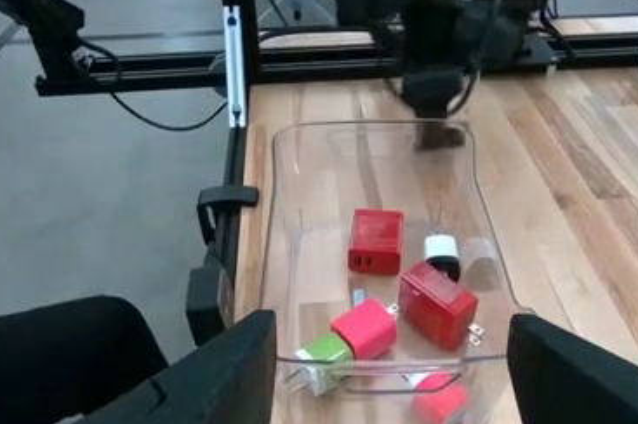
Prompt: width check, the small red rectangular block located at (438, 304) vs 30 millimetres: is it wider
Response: yes

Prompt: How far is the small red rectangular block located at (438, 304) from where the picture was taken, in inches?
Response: Around 16.3 inches.

